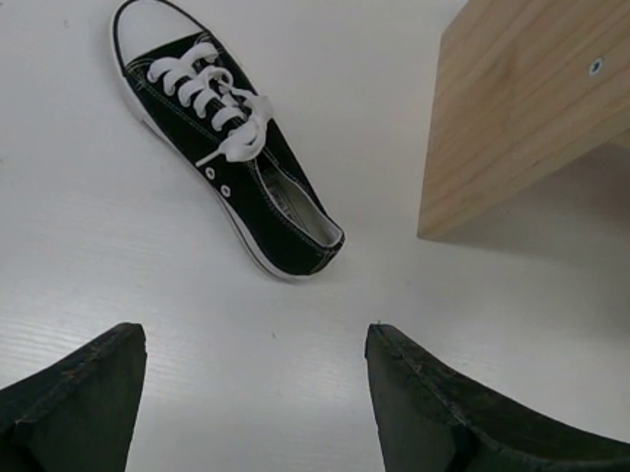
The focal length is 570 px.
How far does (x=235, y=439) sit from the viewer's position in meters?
0.401

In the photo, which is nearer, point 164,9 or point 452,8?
point 164,9

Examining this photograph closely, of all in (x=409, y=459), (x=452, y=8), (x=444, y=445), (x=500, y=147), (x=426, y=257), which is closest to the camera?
(x=444, y=445)

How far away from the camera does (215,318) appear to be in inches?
16.60

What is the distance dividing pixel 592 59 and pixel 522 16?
100 mm

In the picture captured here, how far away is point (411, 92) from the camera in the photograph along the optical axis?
1.704ft

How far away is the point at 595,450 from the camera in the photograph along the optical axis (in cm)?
6.6

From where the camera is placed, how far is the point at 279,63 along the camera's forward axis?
0.494m

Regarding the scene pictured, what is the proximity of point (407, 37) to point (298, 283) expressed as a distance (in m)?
0.254

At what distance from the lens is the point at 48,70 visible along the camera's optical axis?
0.442 m

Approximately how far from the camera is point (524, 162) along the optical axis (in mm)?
348

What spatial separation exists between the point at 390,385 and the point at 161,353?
315mm

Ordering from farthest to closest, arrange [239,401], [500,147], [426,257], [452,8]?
[452,8] > [426,257] > [239,401] > [500,147]

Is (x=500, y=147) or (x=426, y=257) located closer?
(x=500, y=147)

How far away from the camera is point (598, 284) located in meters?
0.513

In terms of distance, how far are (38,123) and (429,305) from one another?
339 millimetres

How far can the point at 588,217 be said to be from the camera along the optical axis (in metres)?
0.529

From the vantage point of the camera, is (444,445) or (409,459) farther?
(409,459)

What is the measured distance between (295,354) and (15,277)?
0.212 meters

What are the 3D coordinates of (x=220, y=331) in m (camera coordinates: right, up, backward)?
(-0.071, -0.072, -0.420)

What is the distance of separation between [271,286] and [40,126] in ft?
0.710

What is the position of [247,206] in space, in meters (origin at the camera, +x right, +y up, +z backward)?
(-0.048, 0.021, -0.404)

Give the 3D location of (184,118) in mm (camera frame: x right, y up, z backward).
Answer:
(-94, 84, -409)
